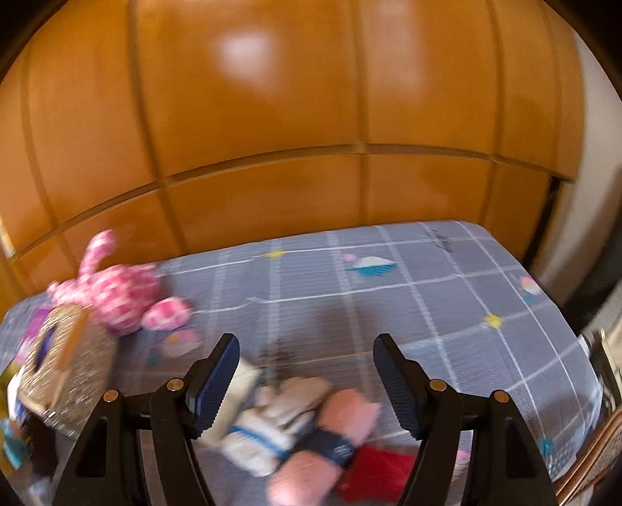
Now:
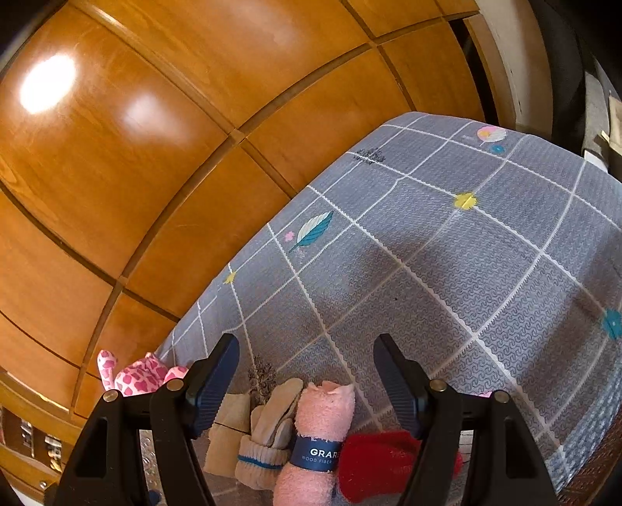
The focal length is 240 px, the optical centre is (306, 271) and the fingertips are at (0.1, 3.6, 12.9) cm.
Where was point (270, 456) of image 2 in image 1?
[281, 440]
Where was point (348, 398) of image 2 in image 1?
[370, 413]
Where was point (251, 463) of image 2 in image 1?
[255, 441]
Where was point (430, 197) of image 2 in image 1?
[471, 303]
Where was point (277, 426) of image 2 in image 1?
[298, 414]
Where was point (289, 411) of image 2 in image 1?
[313, 404]
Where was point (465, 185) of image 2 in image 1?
[497, 309]
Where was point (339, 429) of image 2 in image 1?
[359, 435]
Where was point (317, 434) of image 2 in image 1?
[337, 432]
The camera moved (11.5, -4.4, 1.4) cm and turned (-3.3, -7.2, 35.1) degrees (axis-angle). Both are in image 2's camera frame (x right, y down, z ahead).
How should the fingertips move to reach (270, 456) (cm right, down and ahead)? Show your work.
Match in image 1: (281, 440)
Lens distortion: too large to triangulate
Depth: about 16.0 cm
Right of the camera: about -3.1 cm
Down from the camera: about 15.9 cm
Offset = (right, down, depth) - fingertips = (-3.1, 15.9, 16.0) - (0.1, 3.6, 12.9) = (-3.2, 12.3, 3.1) cm
Between the fingers? no
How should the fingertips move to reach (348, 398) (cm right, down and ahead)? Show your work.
Match in image 1: (370, 413)
Lens distortion: too large to triangulate
Depth: about 16.4 cm
Right of the camera: about 3.2 cm
Down from the camera: about 9.7 cm
Offset = (right, down, depth) - fingertips = (3.2, 9.7, 16.4) - (0.1, 3.6, 12.9) = (3.1, 6.1, 3.5) cm
Between the fingers? no
